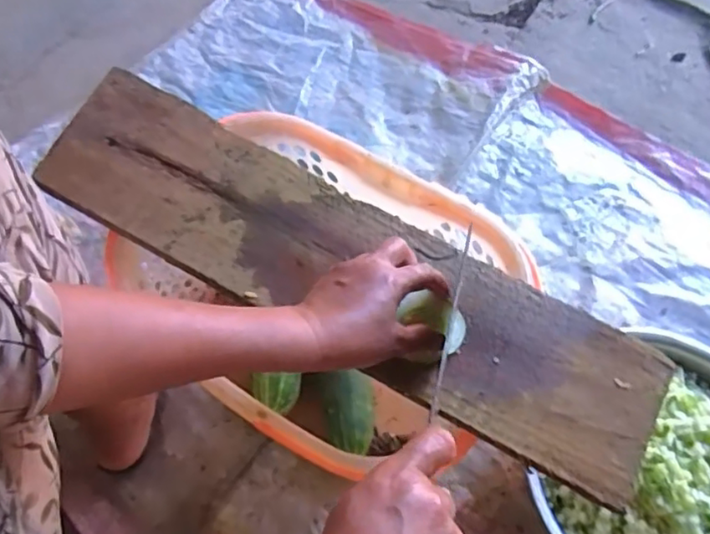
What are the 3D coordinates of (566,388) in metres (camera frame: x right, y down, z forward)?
(0.172, 0.098, 0.514)

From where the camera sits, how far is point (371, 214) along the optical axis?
1.905ft

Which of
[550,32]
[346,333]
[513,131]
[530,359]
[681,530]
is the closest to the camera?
[346,333]

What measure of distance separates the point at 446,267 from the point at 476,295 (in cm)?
3.6

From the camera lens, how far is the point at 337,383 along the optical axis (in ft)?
2.316

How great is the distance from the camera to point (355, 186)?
697 mm

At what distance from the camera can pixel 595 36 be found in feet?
3.615

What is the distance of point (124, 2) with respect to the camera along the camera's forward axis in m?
1.084

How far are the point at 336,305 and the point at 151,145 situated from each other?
0.307 meters

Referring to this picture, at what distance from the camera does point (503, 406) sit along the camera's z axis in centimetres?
50.2

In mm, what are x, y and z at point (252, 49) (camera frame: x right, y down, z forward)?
(-184, -389, 1045)

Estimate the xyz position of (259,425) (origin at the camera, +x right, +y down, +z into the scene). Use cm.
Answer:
(-8.4, 13.8, 53.1)

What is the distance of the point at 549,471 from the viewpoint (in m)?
0.484

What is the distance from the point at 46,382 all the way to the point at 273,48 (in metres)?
0.858

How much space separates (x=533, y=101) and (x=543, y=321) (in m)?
0.551

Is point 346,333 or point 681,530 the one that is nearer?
point 346,333

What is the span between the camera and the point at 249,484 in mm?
710

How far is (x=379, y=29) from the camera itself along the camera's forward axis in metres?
1.070

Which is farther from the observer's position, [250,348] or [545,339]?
[545,339]

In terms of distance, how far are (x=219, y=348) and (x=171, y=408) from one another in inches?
15.06

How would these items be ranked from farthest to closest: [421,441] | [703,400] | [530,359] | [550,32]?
[550,32], [703,400], [530,359], [421,441]

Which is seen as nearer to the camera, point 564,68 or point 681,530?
point 681,530

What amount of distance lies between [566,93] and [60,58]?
875 mm
